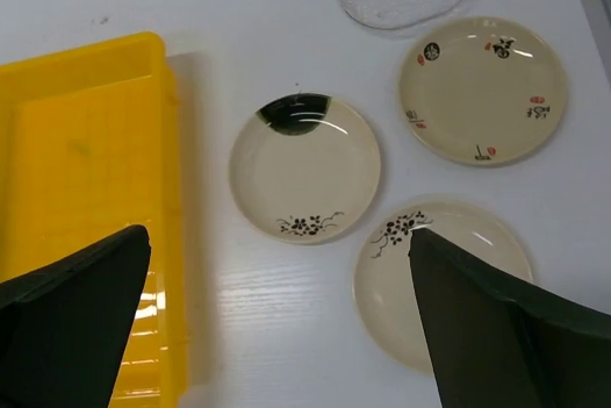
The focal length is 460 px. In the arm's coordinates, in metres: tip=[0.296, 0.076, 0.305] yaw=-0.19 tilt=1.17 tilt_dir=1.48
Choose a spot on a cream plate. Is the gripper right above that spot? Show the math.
Cream plate: at (383, 287)
Where the gripper would land: (362, 286)
Offset right in the image ≈ 0.020 m
Offset up in the image ≈ -0.001 m
Image right, in the arm's axes = (cos(yaw), sin(yaw)) = (cos(-0.19), sin(-0.19)) = (0.982, -0.189)
Image up, in the arm's axes = (-sin(yaw), cos(yaw)) = (0.189, 0.982)
Move = offset right × image right + offset up × image up = 0.020 × (0.982, -0.189) + (-0.001) × (0.189, 0.982) = (0.019, -0.005) m
New position = tip + move = (0.296, 0.076) + (0.019, -0.005) = (0.315, 0.071) m
Length of the move = √(0.019² + (-0.005)²) = 0.01965 m
Lined up (within 0.02 m)? 0.01965 < 0.02, so yes
